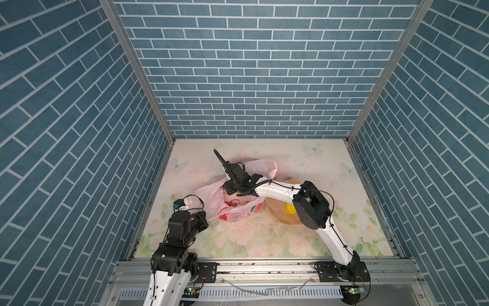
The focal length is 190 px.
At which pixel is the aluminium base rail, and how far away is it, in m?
(131, 272), 0.763 m
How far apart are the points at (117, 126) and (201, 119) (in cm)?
45.9
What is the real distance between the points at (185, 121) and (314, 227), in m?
0.948
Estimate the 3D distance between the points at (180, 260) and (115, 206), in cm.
42.1
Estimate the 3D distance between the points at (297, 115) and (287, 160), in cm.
27.9
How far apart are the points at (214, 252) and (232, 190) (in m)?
0.274
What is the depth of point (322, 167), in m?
1.109
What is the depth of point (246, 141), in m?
1.236
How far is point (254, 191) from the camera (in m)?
0.707
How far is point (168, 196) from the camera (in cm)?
96.8
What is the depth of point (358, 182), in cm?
104.1
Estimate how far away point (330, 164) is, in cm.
111.1
